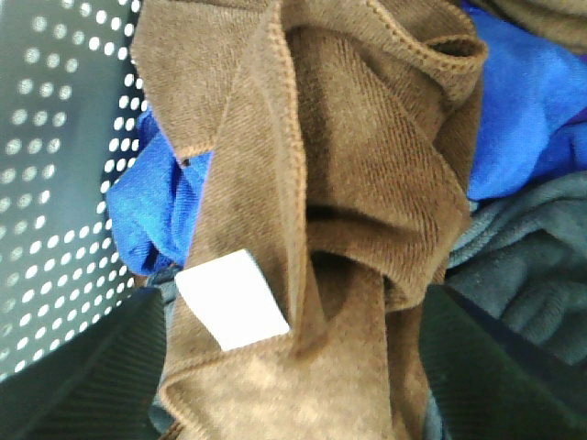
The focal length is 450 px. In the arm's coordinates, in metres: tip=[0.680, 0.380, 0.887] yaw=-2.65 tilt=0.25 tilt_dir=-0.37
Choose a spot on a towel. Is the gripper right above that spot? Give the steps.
Towel: pixel (348, 175)
Where the gripper would land: (291, 318)
Offset right in the image: about 0.013 m
Offset up in the image: about 0.035 m
Image right, in the arm's axes = (cos(yaw), sin(yaw)) = (cos(-2.65), sin(-2.65)) = (-0.882, -0.472)
Image up, in the arm's axes = (-sin(yaw), cos(yaw)) = (0.472, -0.882)
Move = offset right * image right + offset up * image up = 0.013 * (-0.882, -0.472) + 0.035 * (0.472, -0.882) = (0.005, -0.037) m
Target = tip + move = (0.680, 0.380) + (0.005, -0.037) = (0.685, 0.343) m
Distance to move = sqrt(0.005^2 + (-0.037)^2) = 0.037 m
Lined up (within 0.02 m)? 0.037 >= 0.02, so no
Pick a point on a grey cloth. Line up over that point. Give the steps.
Grey cloth: pixel (527, 276)
Where the gripper would land: (291, 318)
Offset right in the image: about 0.089 m
Offset up in the image: about -0.010 m, ignoring height (the point only appears above the landing spot because of the viewpoint)
Image right, in the arm's axes = (cos(yaw), sin(yaw)) = (cos(-2.65), sin(-2.65)) = (-0.882, -0.472)
Image up, in the arm's axes = (-sin(yaw), cos(yaw)) = (0.472, -0.882)
Move = offset right * image right + offset up * image up = 0.089 * (-0.882, -0.472) + (-0.010) * (0.472, -0.882) = (-0.083, -0.033) m
Target = tip + move = (0.680, 0.380) + (-0.083, -0.033) = (0.597, 0.347) m
Distance to move = sqrt((-0.083)^2 + (-0.033)^2) = 0.089 m
Lined up before the move (within 0.02 m)? 0.089 >= 0.02, so no
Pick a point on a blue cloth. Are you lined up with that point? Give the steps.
Blue cloth: pixel (523, 102)
Where the gripper would land: (291, 318)
Offset right in the image: about 0.080 m
Offset up in the image: about 0.063 m
Image right, in the arm's axes = (cos(yaw), sin(yaw)) = (cos(-2.65), sin(-2.65)) = (-0.882, -0.472)
Image up, in the arm's axes = (-sin(yaw), cos(yaw)) = (0.472, -0.882)
Move = offset right * image right + offset up * image up = 0.080 * (-0.882, -0.472) + 0.063 * (0.472, -0.882) = (-0.041, -0.093) m
Target = tip + move = (0.680, 0.380) + (-0.041, -0.093) = (0.639, 0.287) m
Distance to move = sqrt((-0.041)^2 + (-0.093)^2) = 0.102 m
Lined up (within 0.02 m)? 0.102 >= 0.02, so no
